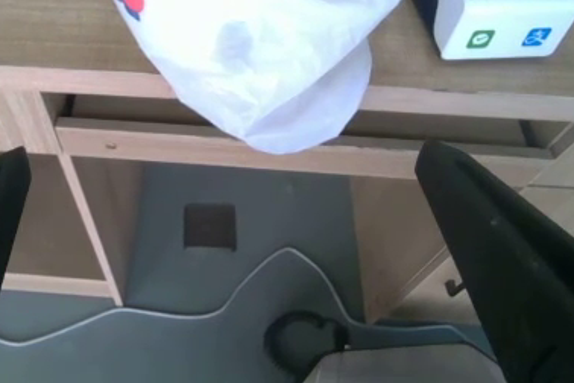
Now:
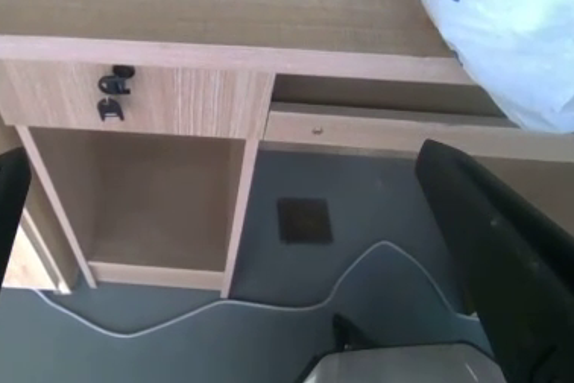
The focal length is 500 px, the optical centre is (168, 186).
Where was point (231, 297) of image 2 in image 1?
[126, 304]
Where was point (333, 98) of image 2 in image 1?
[124, 112]
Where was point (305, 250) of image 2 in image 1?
[207, 256]
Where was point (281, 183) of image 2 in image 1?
[190, 189]
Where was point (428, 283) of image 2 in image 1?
[328, 291]
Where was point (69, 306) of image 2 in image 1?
out of view
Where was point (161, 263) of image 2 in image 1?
[47, 271]
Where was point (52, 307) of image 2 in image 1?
out of view
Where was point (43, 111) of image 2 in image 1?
out of view
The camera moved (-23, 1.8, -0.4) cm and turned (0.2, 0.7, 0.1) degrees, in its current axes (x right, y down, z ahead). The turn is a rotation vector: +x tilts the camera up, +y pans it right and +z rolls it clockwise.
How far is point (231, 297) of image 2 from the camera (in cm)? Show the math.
Same point in image 1: (126, 304)
Lens distortion: small
Without the rotation = (126, 304) rotated by (-0.2, -0.7, -0.1) degrees = (120, 306)
Shift in x = 120 - 231 = -111 px
Pixels from centre = 120 - 168 = -48 px
Depth = (focal length × move right - pixels from centre × move ahead) / shift = (500 × (-23) - (-48) × (-0.4)) / (-111) = (-11500 - 19.2) / (-111) = -11519.2 / (-111) = 103.8 cm
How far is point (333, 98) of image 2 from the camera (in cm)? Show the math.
Same point in image 1: (124, 112)
Lens distortion: small
Without the rotation = (124, 112) rotated by (-0.2, -0.7, -0.1) degrees = (118, 114)
Shift in x = 118 - 333 = -215 px
Pixels from centre = 118 - 168 = -50 px
Depth = (focal length × move right - pixels from centre × move ahead) / shift = (500 × (-23) - (-50) × (-0.4)) / (-215) = (-11500 - 20) / (-215) = -11520 / (-215) = 53.6 cm
